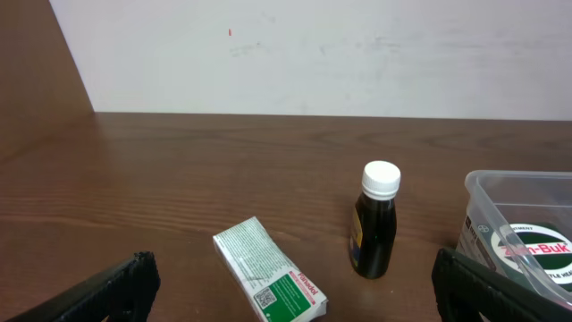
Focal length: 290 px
In this wrist photo, which way must the small dark bottle be shifted sideways to sit at the horizontal centre?
Answer: left
which way from the gripper is the white cap near (382,173) in the image, left or right?
Answer: right
Which direction in the image, down or up, should the small dark bottle be moved toward the white cap near (382,173)?
Answer: up
